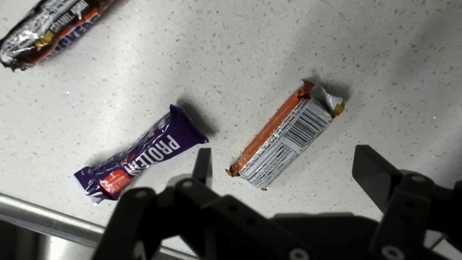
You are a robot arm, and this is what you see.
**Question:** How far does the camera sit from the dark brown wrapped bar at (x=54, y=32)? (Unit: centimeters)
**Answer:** About 20.1 cm.

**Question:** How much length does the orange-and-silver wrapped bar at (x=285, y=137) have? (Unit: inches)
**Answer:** Best guess, 4.3 in.

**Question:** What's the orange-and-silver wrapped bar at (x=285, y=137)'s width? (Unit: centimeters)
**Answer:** It's about 4.1 cm across.

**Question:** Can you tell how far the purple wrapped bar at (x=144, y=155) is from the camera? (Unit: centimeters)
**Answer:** Roughly 24.2 cm from the viewpoint.

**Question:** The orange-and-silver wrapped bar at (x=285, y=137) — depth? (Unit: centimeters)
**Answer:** That's 23.0 cm.

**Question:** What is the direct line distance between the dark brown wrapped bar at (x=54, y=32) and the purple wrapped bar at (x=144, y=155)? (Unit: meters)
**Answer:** Roughly 0.119 m.

